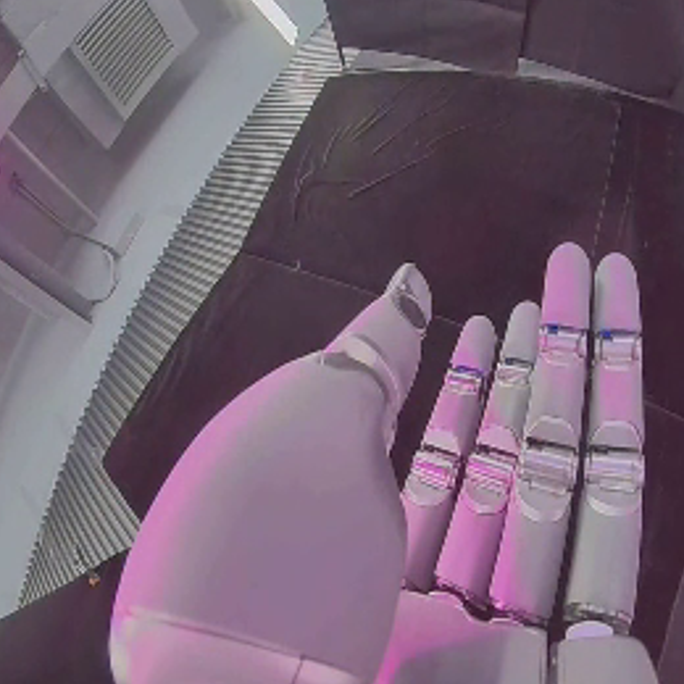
Measured from the camera, the closer of the spot at pixel x=46, y=343 and the spot at pixel x=61, y=630 is the spot at pixel x=61, y=630.
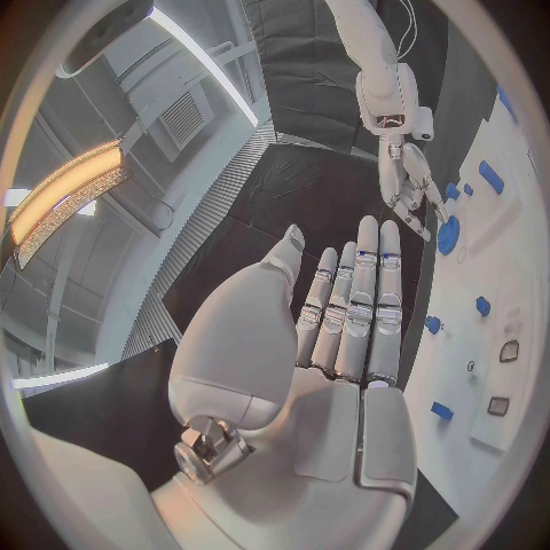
Measured from the camera, the closer of the spot at pixel x=214, y=246 and the spot at pixel x=158, y=147 is the spot at pixel x=214, y=246.
